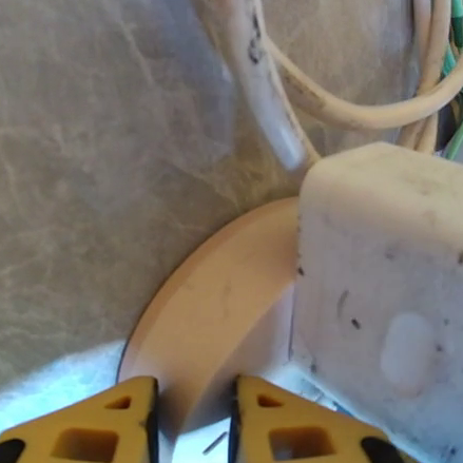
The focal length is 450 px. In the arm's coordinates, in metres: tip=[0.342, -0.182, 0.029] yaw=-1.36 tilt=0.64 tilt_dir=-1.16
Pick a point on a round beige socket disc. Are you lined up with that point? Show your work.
Round beige socket disc: at (223, 324)
Spot straight below the gripper: (194, 383)
Offset right in the image ≈ 0.005 m
Offset up in the image ≈ 0.018 m
Image right, in the arm's axes = (cos(yaw), sin(yaw)) = (cos(-1.36), sin(-1.36)) = (0.209, -0.978)
Image up, in the arm's axes = (-sin(yaw), cos(yaw)) = (0.978, 0.209)
Move = offset right × image right + offset up × image up = 0.005 × (0.209, -0.978) + 0.018 × (0.978, 0.209) = (0.019, -0.001) m
Goal = tip + move = (0.342, -0.182) + (0.019, -0.001) = (0.361, -0.183) m
Distance to move = √(0.019² + (-0.001)²) = 0.019 m
Lined up (within 0.02 m)? 0.019 < 0.02, so yes
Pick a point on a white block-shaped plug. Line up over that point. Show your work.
White block-shaped plug: at (433, 292)
Spot straight below the gripper: (194, 383)
Offset right in the image ≈ 0.017 m
Offset up in the image ≈ 0.039 m
Image right, in the arm's axes = (cos(yaw), sin(yaw)) = (cos(-1.36), sin(-1.36)) = (0.209, -0.978)
Image up, in the arm's axes = (-sin(yaw), cos(yaw)) = (0.978, 0.209)
Move = offset right × image right + offset up × image up = 0.017 × (0.209, -0.978) + 0.039 × (0.978, 0.209) = (0.042, -0.008) m
Goal = tip + move = (0.342, -0.182) + (0.042, -0.008) = (0.384, -0.190) m
Distance to move = √(0.042² + (-0.008)²) = 0.043 m
Lined up already (within 0.02 m)? 0.043 ≥ 0.02, so no
